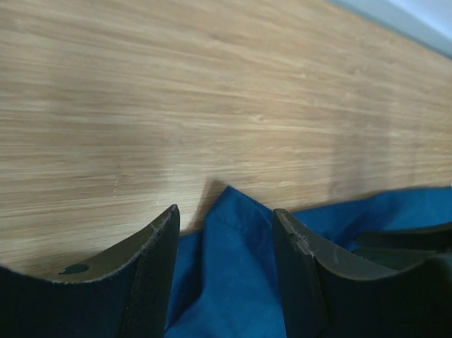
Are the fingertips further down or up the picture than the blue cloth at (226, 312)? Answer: In the picture, the fingertips appear further up.
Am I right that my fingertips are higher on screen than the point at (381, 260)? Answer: Yes.
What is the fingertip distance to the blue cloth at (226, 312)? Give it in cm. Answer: The blue cloth is 10.6 cm away.
